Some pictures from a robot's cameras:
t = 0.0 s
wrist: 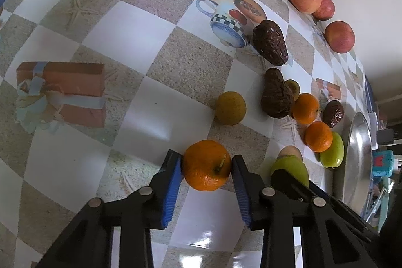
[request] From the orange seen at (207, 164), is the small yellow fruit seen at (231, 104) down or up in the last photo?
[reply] up
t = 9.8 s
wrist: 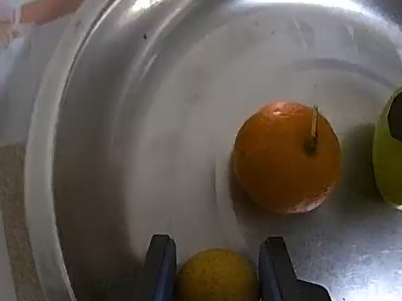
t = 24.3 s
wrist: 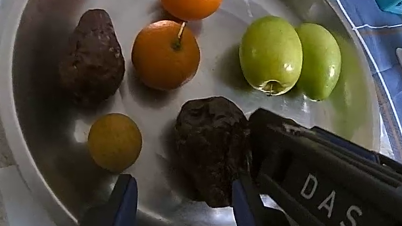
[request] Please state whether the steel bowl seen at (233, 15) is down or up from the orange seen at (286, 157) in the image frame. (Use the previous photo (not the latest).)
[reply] up
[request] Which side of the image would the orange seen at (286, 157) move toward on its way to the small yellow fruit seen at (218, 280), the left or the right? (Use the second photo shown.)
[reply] left
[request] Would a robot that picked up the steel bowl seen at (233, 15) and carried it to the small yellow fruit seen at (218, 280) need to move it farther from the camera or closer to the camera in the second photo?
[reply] closer
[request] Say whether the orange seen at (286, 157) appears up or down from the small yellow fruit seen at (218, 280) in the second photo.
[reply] up
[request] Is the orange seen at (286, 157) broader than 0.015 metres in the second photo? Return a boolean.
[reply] True
